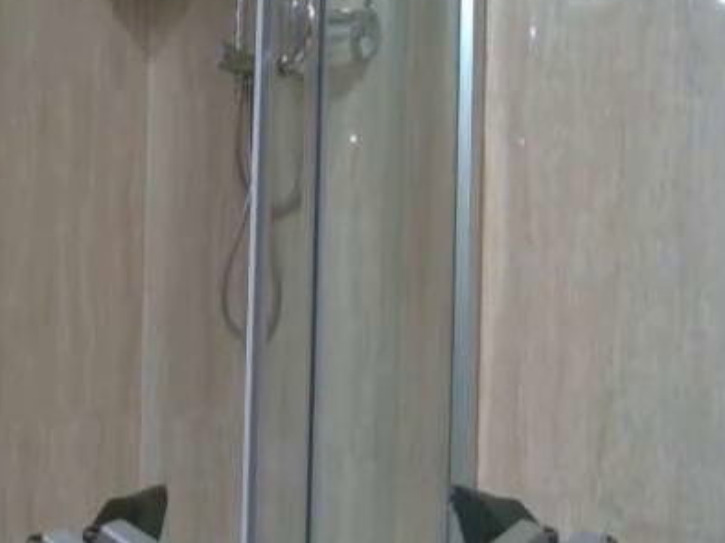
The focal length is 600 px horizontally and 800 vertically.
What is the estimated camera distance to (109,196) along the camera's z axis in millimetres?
1401

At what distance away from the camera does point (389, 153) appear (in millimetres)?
1123

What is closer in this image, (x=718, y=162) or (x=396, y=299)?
(x=718, y=162)

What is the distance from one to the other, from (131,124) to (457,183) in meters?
0.872

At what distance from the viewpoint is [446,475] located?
996mm

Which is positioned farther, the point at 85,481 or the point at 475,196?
the point at 85,481

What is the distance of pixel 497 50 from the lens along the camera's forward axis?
3.278ft

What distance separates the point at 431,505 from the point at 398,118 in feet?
1.682

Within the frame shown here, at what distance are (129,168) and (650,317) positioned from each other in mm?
1156

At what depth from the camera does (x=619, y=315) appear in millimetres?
888

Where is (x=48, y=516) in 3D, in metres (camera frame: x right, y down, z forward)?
(-0.708, 0.414, 1.255)

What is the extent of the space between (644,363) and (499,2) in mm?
464

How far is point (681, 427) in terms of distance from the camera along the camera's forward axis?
2.754 ft

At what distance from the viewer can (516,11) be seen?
988 millimetres

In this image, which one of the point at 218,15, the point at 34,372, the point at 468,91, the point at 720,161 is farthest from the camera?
the point at 218,15

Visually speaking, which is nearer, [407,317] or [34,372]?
[407,317]

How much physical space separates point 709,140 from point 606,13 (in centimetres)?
19.4

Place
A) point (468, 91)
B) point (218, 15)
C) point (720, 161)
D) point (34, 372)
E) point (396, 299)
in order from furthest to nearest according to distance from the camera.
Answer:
point (218, 15) → point (34, 372) → point (396, 299) → point (468, 91) → point (720, 161)

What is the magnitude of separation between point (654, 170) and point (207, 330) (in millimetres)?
888

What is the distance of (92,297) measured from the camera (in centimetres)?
135.8

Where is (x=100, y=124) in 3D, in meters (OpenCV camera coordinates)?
(-0.633, -0.268, 1.387)

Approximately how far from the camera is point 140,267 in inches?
57.44

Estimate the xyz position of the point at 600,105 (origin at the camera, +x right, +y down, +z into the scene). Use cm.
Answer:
(33.5, -17.6, 91.8)
